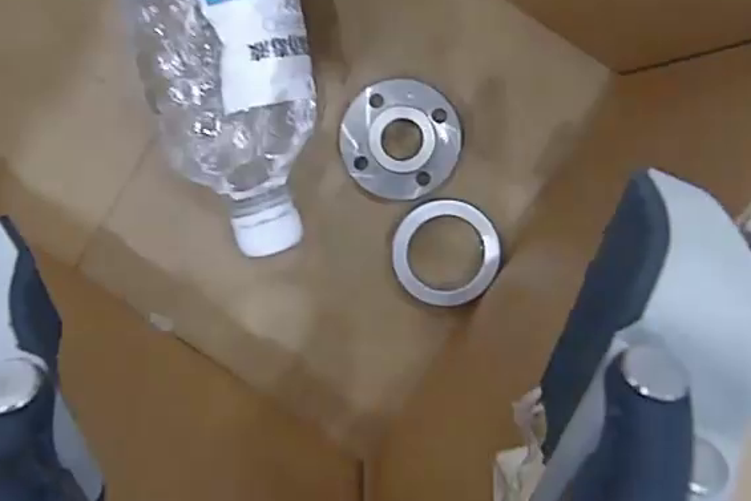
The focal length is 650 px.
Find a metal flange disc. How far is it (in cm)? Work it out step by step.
Pixel: (399, 142)
Edges: (339, 140), (463, 140)
Span in the image = 463 - 339 = 124 px
Actual span ≈ 5.8 cm
Distance = focal length · actual span / span in the image = 650 · 5.8 / 124 = 30.4 cm
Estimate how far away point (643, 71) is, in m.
0.28
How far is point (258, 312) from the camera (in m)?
0.32
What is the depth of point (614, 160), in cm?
25.6
